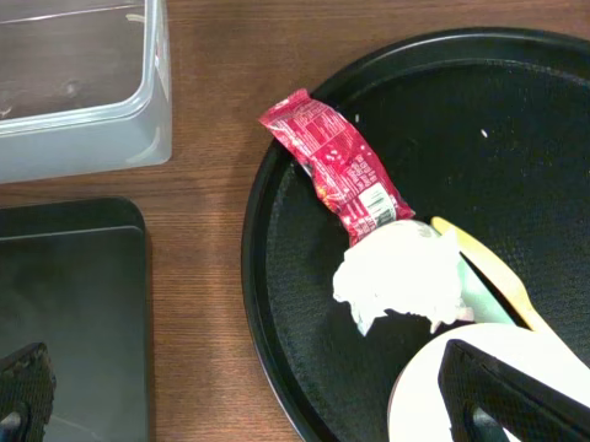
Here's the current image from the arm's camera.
I need to point straight at the red sachet wrapper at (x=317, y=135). How much left/right, how much up/down?
Options: right: 4.7 centimeters, up: 0.4 centimeters | left: 4.7 centimeters, up: 0.4 centimeters
right: 4.7 centimeters, up: 0.4 centimeters
Project the fingertip-to-red sachet wrapper vector onto the approach axis: how long is it?
Options: 192.0 centimeters | 20.3 centimeters | 42.9 centimeters | 90.8 centimeters
20.3 centimeters
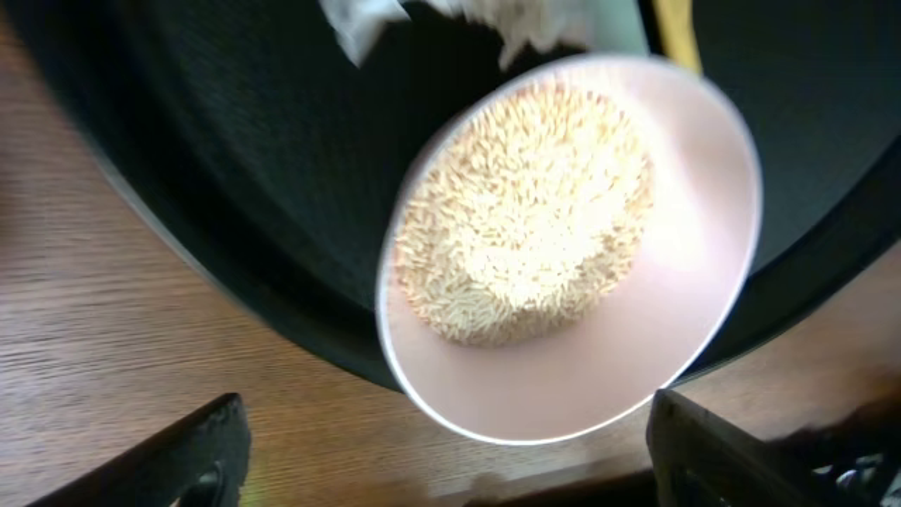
Project the fingertip-to-small bowl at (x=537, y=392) vector onto the approach axis: how long is it?
Options: 9.5 centimeters | 5.3 centimeters
5.3 centimeters
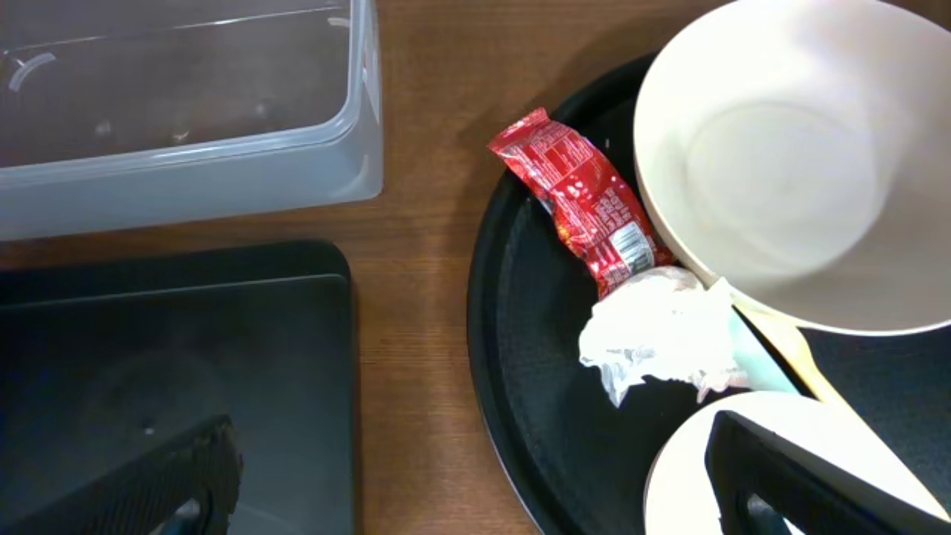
Project the fingertip-to-red sachet wrapper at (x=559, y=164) vector onto the approach axis: how long is it?
Options: 20.3 centimeters | 32.1 centimeters
20.3 centimeters
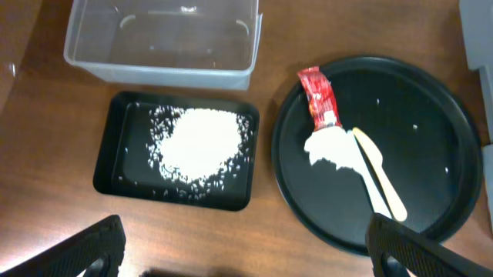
Project the fingertip-to-red sauce packet vector onto the approach axis: how long is it?
Options: 62.8 centimeters | 22.7 centimeters | 13.7 centimeters | 37.8 centimeters
37.8 centimeters
